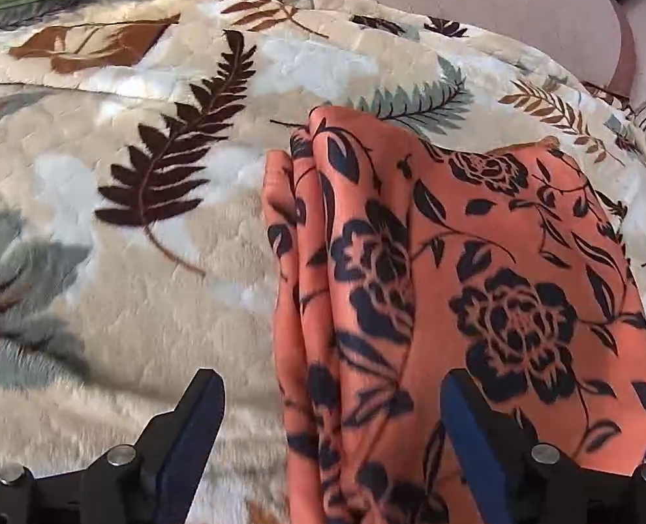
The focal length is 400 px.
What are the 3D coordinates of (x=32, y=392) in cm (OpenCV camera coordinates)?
(-12.6, 5.5, 13.3)

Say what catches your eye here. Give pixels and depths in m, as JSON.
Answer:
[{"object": "cloth", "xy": [468, 319], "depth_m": 0.160}, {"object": "leaf-print blanket", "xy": [37, 229], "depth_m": 0.174}]

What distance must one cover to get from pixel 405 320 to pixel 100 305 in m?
0.137

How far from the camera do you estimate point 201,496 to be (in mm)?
134

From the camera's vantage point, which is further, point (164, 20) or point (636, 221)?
point (636, 221)

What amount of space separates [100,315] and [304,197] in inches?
4.35

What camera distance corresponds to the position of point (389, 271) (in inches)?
6.12

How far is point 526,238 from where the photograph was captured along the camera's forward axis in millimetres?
201

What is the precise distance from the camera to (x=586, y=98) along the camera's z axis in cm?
47.8

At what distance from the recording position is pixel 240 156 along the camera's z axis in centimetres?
23.8

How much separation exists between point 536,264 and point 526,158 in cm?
10.9

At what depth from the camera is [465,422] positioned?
8.8 centimetres

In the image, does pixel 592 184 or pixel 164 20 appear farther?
pixel 592 184

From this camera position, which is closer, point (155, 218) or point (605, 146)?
point (155, 218)

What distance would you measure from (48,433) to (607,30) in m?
0.802

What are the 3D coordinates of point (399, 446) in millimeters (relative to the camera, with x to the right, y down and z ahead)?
(25, 61, 121)

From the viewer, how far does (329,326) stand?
150mm

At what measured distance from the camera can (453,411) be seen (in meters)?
0.097
